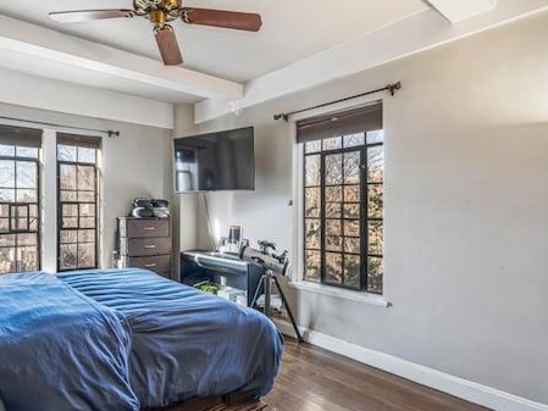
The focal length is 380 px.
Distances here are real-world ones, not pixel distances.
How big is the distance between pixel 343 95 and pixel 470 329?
208 cm

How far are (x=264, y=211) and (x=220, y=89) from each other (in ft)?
4.66

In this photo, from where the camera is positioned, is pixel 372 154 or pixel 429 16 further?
pixel 372 154

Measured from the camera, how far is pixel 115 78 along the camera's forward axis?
4036mm

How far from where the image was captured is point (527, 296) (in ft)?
8.04

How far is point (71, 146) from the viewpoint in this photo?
14.1 ft

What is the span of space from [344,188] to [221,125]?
6.43ft

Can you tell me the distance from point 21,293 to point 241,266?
2.11 meters

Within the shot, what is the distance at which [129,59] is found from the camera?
10.9 ft

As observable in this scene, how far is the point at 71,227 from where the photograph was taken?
429 cm

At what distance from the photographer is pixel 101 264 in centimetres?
448

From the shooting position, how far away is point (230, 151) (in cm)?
410

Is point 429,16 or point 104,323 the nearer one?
point 104,323

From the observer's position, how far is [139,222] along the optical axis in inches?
174

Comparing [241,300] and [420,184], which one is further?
[241,300]

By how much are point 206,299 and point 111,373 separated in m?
0.74

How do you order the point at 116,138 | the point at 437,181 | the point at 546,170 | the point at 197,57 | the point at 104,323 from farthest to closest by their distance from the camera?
the point at 116,138
the point at 197,57
the point at 437,181
the point at 546,170
the point at 104,323

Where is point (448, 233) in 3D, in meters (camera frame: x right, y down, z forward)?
(1.22, 0.20, 2.79)

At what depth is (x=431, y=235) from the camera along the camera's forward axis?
2.88 meters

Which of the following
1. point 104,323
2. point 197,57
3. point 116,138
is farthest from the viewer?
point 116,138

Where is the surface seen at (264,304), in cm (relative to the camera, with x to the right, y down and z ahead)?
(-11, 97, 375)

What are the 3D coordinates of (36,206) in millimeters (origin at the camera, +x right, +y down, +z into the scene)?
(-2651, 13, 4024)

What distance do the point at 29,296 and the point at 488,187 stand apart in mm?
2896
